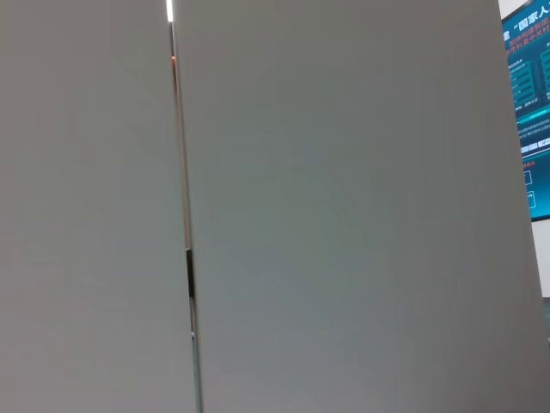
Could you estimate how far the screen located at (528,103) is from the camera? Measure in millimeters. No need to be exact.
about 4566 millimetres
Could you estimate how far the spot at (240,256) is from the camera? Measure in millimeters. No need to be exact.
about 455 millimetres
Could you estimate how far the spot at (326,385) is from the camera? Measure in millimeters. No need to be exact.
about 479 millimetres
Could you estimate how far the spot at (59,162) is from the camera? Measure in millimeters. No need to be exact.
about 402 millimetres
